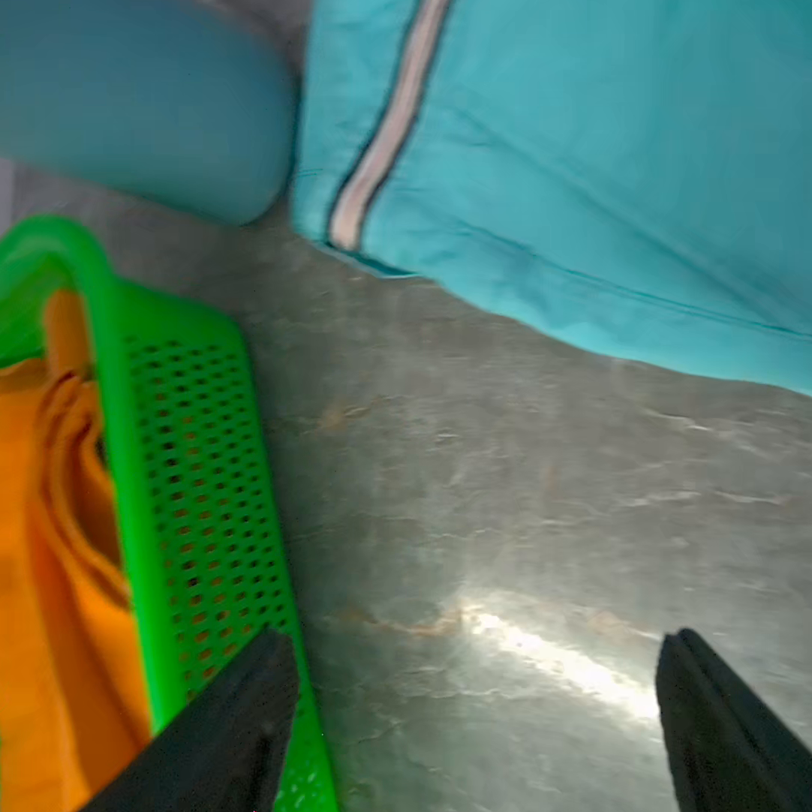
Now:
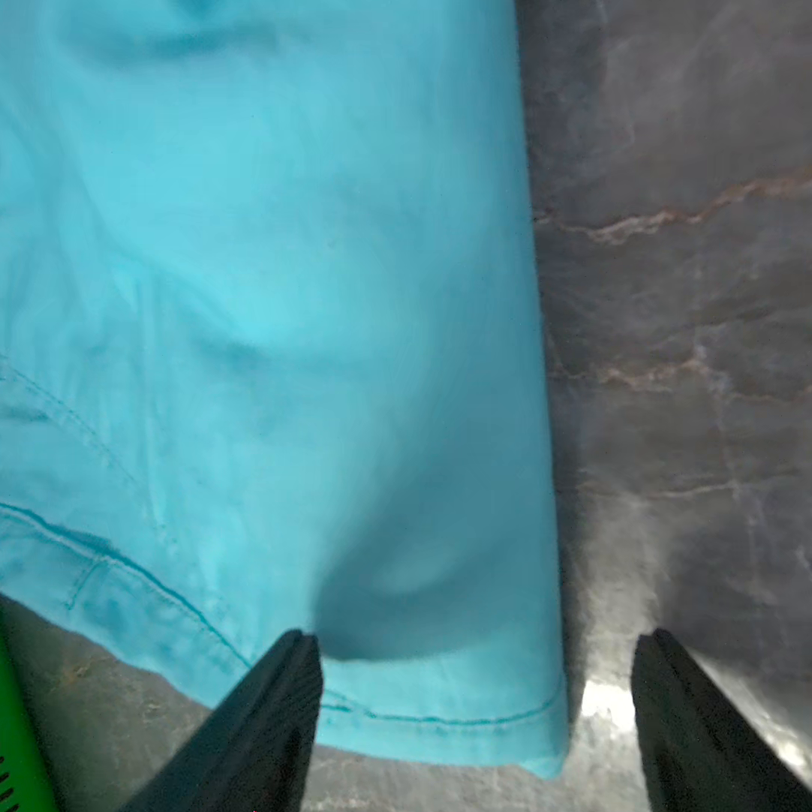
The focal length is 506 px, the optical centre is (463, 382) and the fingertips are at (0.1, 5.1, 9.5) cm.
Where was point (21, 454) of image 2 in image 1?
[453, 171]
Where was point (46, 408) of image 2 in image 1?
[493, 137]
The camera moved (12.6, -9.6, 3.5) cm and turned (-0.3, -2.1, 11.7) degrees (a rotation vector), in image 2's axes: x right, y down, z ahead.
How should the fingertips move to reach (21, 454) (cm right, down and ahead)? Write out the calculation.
In image 1: (453, 171)
Lens distortion: small
Without the rotation = (453, 171) rotated by (0.3, 2.1, -11.7) degrees = (429, 173)
Shift in x = 429 - 21 = 408 px
Pixels from centre = 429 - 463 = -34 px
Depth = (focal length · move right - pixels from centre · move ahead) / shift = (506 · 12.6 - (-34) · 3.5) / 408 = (6375.6 - (-119)) / 408 = 6494.6 / 408 = 15.9 cm
Right of the camera ≈ -14.0 cm
Down from the camera ≈ 2.1 cm
Offset = (right, down, depth) - fingertips = (-14.0, 2.1, 15.9) - (0.1, 5.1, 9.5) = (-14.1, -3.0, 6.4) cm
Is that point where the fingertips would close? no
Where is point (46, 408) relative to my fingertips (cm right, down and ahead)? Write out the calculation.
In image 1: (493, 137)
Lens distortion: small
Without the rotation = (493, 137) rotated by (0.3, 2.1, -11.7) degrees = (461, 131)
Shift in x = 461 - 46 = 415 px
Pixels from centre = 461 - 463 = -2 px
Depth = (focal length · move right - pixels from centre · move ahead) / shift = (506 · 12.6 - (-2) · 3.5) / 415 = (6375.6 - (-7)) / 415 = 6382.6 / 415 = 15.4 cm
Right of the camera = (x - centre x) · depth / focal length = (46 - 463) · 15.4 / 506 = -12.7 cm
Down from the camera = (y - centre y) · depth / focal length = (408 - 382) · 15.4 / 506 = 0.8 cm
Offset = (right, down, depth) - fingertips = (-12.7, 0.8, 15.4) - (0.1, 5.1, 9.5) = (-12.8, -4.3, 5.9) cm
Is that point where the fingertips would close? no
